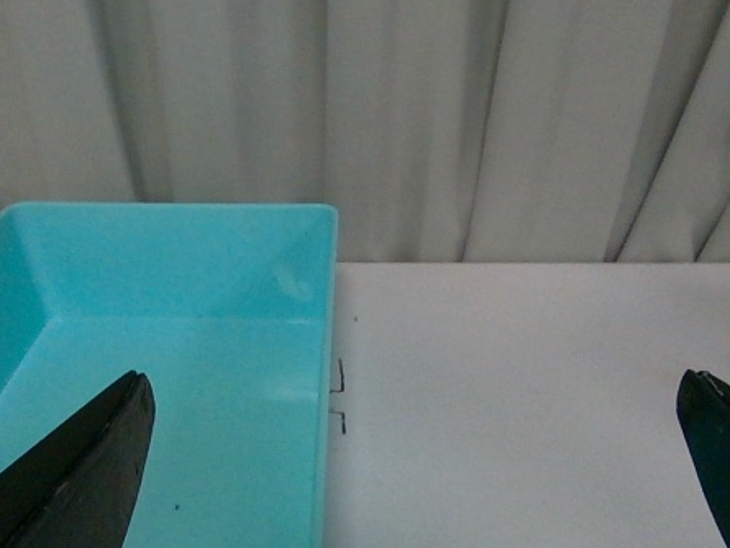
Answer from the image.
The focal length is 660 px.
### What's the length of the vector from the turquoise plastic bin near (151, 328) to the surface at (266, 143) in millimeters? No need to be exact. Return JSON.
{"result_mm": 171}

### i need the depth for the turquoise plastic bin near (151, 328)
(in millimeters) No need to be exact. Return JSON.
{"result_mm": 506}

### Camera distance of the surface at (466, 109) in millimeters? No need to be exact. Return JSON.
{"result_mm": 510}

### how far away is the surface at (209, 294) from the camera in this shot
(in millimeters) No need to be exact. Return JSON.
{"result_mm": 505}

